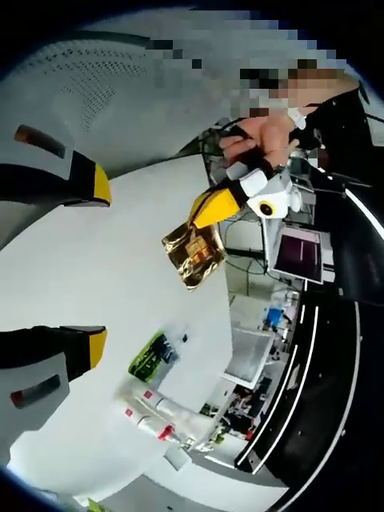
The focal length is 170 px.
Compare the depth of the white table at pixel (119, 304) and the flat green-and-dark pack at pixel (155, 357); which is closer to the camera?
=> Closer: the white table
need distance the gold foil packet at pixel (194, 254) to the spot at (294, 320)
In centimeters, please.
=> Just about 589.9 cm.
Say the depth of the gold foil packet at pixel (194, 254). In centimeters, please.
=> 16.5 cm, roughly.
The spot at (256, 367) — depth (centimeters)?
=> Depth: 92.8 cm.
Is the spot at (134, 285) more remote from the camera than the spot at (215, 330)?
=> no
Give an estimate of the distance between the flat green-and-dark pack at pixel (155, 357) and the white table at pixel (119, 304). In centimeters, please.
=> That's roughly 17.0 cm.
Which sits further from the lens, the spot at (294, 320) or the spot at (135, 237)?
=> The spot at (294, 320).
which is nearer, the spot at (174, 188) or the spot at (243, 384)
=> I'd say the spot at (174, 188).
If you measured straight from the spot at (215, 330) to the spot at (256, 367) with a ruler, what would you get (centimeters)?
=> 65.8 cm
